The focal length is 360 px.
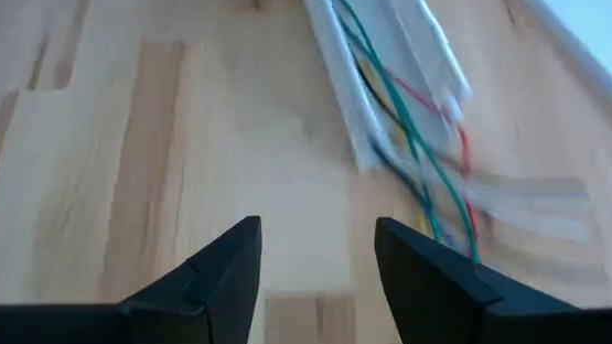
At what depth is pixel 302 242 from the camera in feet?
0.598

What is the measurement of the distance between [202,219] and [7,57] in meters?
0.183

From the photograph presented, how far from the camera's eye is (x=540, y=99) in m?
0.209

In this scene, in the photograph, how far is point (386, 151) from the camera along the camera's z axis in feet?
0.654

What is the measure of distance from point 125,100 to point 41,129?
53 millimetres

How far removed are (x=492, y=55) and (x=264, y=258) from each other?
18.0 centimetres

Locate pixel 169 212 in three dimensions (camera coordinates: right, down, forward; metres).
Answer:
(-0.074, 0.022, 0.189)

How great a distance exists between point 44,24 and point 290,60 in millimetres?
176

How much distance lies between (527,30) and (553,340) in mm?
235

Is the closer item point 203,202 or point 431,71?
point 203,202

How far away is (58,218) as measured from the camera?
0.189 metres

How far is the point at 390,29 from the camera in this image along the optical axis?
0.228 metres

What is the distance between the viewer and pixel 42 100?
0.707ft

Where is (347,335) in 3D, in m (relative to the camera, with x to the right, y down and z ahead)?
(0.019, 0.076, 0.167)

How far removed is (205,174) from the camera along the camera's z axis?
0.644ft

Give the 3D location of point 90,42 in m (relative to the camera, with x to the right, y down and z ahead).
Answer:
(-0.144, -0.087, 0.231)

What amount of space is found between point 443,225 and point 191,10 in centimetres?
20.8

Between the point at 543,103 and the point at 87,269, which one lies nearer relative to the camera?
the point at 87,269

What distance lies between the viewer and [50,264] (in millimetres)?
181

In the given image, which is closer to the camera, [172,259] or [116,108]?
[172,259]

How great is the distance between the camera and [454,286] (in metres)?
0.067
